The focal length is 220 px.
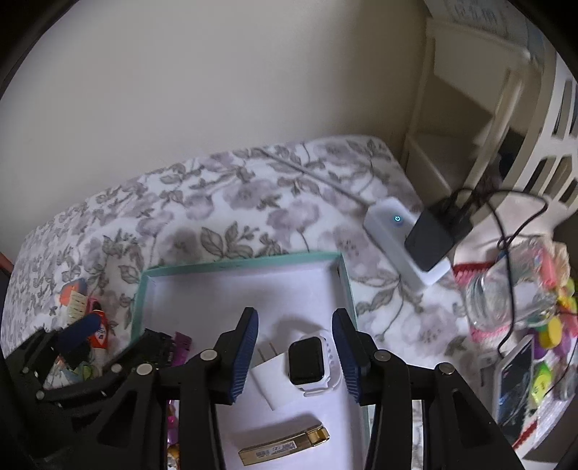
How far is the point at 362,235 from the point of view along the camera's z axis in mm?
262

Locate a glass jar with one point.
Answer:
(501, 300)

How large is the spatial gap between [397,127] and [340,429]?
517 millimetres

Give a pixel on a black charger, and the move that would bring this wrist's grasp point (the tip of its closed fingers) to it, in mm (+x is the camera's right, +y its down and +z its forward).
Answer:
[431, 239], offset (122, -51, 41)

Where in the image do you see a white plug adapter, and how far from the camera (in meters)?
(269, 380), 0.163 meters

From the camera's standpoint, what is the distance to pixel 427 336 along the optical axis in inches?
7.68

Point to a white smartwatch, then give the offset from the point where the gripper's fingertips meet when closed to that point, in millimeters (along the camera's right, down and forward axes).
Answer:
(309,362), offset (12, 44, 25)

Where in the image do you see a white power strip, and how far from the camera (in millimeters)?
(400,248), 220 millimeters

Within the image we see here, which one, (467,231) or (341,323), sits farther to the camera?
(467,231)

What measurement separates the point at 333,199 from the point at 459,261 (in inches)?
7.71

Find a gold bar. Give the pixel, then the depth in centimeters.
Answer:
[283,445], 13.8 centimeters

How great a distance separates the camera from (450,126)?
352 mm

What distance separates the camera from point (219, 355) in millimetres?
76

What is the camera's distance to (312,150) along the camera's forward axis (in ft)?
1.167

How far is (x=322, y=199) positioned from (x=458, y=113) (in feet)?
1.358

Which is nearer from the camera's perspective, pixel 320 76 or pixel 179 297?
pixel 179 297

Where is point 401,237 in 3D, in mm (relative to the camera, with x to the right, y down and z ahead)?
(120, -19, 225)

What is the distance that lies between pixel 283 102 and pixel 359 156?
0.165 meters

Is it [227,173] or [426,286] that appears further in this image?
[227,173]

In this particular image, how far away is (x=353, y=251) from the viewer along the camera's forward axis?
0.829 ft

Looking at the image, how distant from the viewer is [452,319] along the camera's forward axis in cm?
20.0

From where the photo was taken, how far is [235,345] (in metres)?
0.084

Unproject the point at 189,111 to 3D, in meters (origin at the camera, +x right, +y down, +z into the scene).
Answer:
(-0.187, -0.258, 0.308)
